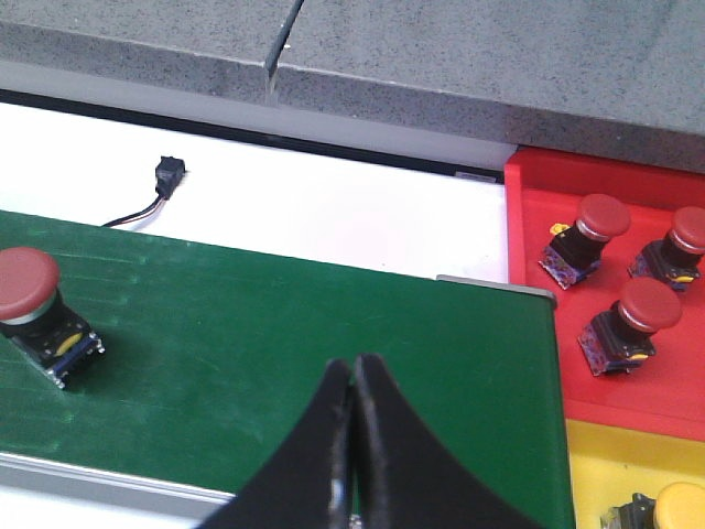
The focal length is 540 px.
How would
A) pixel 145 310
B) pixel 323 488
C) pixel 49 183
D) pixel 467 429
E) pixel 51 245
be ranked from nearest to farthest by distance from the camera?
pixel 323 488, pixel 467 429, pixel 145 310, pixel 51 245, pixel 49 183

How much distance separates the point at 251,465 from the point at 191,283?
0.118m

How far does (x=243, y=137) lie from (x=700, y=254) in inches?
15.49

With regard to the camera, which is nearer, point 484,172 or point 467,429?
point 467,429

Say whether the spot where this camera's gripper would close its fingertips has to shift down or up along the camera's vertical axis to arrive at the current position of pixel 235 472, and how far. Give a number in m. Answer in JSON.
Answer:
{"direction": "down", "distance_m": 0.078}

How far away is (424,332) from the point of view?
33.0 cm

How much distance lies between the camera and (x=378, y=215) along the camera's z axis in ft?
1.573

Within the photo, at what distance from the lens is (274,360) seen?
12.24 inches

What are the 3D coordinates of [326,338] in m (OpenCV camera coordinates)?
(-0.013, 0.052, 0.322)

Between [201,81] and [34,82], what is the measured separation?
0.581 feet

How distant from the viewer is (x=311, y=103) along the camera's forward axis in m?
0.467

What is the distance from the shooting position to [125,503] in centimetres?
30.4

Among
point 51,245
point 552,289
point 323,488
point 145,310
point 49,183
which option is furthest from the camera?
point 49,183

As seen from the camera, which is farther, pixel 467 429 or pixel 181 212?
pixel 181 212

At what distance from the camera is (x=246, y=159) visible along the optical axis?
1.675 feet

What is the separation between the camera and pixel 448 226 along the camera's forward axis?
1.568 ft

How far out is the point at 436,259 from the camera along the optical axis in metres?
0.454

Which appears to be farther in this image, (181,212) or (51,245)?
(181,212)

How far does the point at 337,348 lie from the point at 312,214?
182mm

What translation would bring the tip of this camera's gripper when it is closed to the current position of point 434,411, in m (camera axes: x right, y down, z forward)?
(0.044, 0.056, 0.184)

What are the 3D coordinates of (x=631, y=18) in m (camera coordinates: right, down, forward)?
(0.278, -0.230, 0.539)

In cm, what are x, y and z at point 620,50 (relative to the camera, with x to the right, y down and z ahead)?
(24.8, -18.4, 49.9)

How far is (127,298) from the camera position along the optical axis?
32.8 centimetres

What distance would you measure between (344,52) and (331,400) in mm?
419

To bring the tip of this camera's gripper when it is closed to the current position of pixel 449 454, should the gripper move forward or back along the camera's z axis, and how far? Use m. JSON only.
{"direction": "back", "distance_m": 0.040}

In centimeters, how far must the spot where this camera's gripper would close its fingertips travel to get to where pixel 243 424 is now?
19.0

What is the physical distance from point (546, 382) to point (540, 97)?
0.791 ft
